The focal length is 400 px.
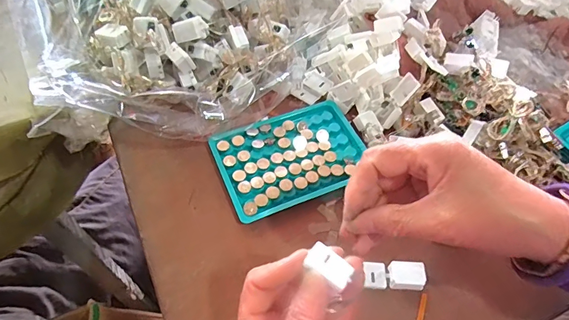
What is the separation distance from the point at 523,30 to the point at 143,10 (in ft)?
1.354

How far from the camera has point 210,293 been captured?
0.297 metres

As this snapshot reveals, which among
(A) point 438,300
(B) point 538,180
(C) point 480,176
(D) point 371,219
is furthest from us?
(B) point 538,180

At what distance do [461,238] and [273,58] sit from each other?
244 mm

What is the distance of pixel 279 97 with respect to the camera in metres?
0.397

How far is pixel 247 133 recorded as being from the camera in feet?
1.228

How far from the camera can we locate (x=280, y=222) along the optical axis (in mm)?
335

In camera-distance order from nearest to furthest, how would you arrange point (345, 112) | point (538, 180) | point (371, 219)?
point (371, 219) < point (538, 180) < point (345, 112)

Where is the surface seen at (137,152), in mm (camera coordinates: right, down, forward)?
(-138, -7, 375)

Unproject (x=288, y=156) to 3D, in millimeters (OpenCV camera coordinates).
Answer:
(4, -3, 360)

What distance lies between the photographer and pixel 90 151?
0.486 meters

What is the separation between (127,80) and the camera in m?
0.359

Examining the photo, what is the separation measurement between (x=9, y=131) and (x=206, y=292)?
22.0 cm

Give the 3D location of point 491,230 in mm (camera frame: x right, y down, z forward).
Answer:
(114, 39, 219)

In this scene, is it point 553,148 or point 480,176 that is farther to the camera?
point 553,148

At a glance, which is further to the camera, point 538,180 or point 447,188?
point 538,180

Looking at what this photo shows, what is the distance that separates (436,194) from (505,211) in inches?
1.42

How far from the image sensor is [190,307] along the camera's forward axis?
0.295 metres

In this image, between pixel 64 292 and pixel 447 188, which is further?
pixel 64 292

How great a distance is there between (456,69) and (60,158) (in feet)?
1.374

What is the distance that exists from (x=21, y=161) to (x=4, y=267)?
440mm

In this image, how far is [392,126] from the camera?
38.8cm

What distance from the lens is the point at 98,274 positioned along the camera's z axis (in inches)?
23.65
